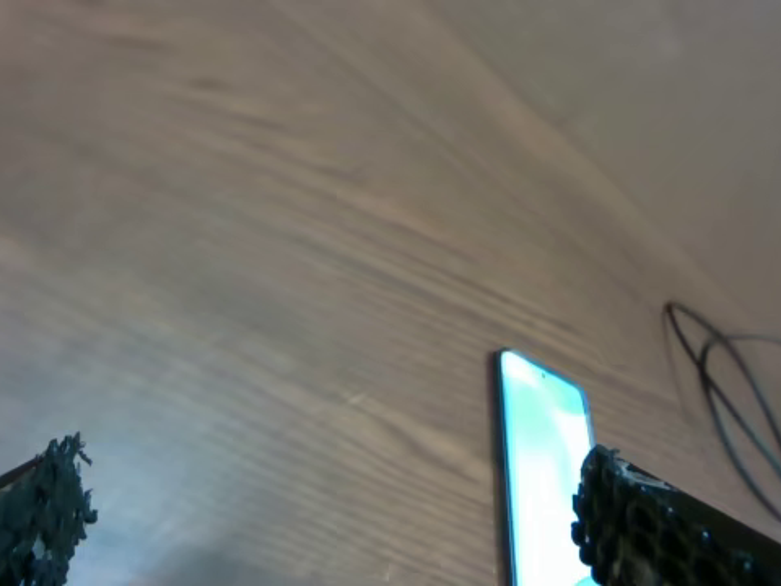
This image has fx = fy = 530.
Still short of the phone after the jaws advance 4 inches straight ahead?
yes
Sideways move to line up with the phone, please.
4.3 inches to the right
